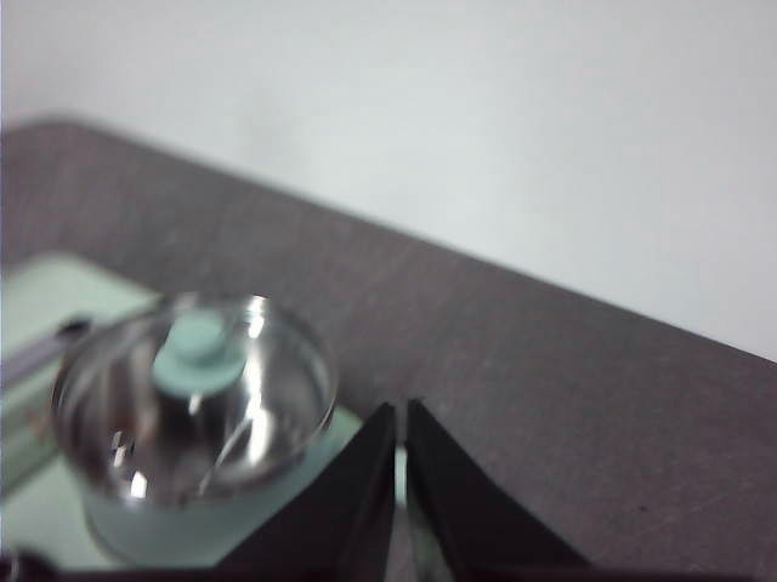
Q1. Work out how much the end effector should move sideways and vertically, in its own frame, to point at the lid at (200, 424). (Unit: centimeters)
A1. The gripper should go 12.5 centimeters to the left and 13.3 centimeters down.

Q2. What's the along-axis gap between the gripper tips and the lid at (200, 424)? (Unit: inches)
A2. Looks like 7.4 inches.

